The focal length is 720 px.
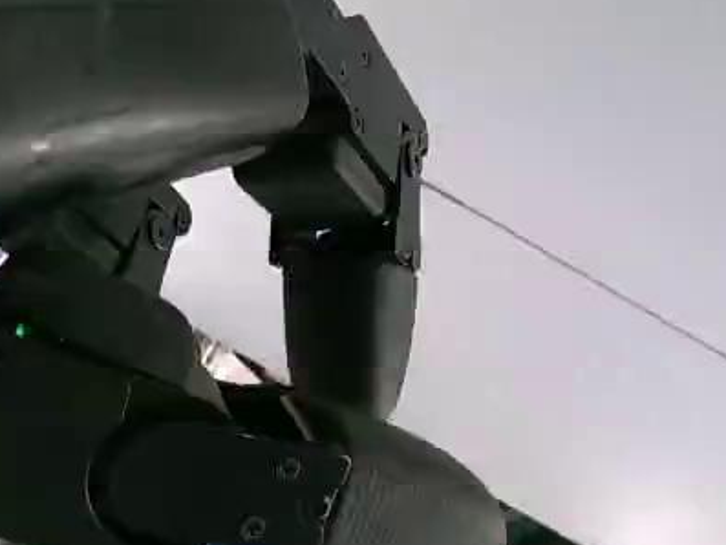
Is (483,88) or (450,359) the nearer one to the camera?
(483,88)

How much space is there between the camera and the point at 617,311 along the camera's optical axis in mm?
594

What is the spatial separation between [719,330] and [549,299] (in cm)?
13.0

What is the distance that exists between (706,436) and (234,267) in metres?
0.475

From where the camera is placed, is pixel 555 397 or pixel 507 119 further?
pixel 555 397

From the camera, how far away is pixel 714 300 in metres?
0.556

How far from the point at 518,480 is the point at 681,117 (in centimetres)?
48.2

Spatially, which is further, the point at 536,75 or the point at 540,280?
the point at 540,280

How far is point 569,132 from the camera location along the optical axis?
0.500 m

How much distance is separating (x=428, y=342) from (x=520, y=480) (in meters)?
0.232

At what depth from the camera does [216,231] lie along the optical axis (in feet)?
2.313

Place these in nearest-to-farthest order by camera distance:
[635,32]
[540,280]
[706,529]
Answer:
[635,32], [540,280], [706,529]

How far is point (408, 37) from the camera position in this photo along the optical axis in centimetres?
48.8

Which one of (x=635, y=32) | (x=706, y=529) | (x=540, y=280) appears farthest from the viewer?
(x=706, y=529)

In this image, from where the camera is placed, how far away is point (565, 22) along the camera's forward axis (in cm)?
45.0

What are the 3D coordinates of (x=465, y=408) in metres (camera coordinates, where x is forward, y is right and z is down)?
(0.754, 0.106, 0.143)

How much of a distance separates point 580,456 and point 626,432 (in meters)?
0.067

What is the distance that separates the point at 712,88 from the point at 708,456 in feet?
1.268

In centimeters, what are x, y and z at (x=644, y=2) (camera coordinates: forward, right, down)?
(42.7, 16.0, -15.4)

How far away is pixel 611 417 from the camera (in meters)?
0.688

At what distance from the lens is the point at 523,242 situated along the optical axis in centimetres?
57.8

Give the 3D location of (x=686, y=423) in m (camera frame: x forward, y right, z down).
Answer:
(0.660, 0.292, 0.137)

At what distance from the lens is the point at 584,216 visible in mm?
543
